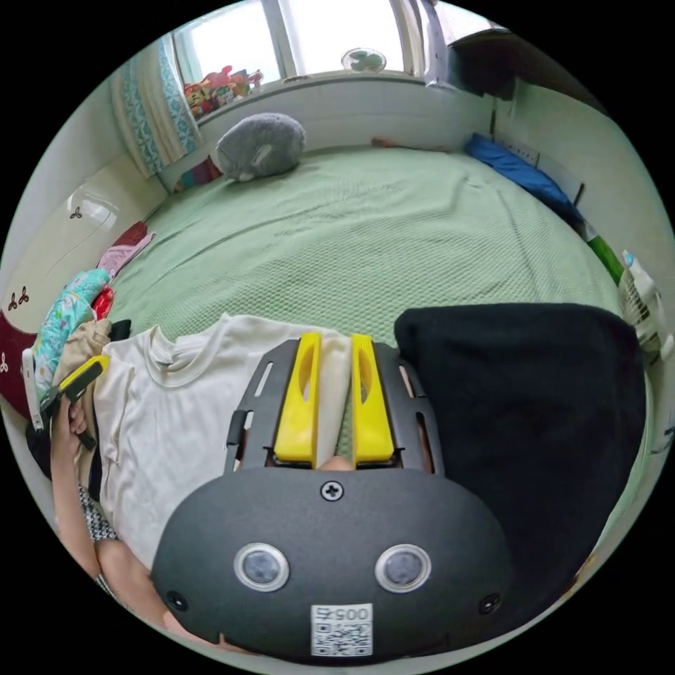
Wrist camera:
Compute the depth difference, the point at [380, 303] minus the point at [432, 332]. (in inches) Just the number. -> 4.4
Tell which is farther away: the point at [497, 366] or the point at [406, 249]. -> point at [406, 249]
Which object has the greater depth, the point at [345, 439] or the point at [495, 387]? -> point at [345, 439]
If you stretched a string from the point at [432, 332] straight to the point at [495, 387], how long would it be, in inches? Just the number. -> 2.3
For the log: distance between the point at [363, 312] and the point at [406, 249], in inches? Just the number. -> 5.6
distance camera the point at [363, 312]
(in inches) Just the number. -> 9.5
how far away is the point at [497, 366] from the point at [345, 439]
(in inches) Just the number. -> 5.5
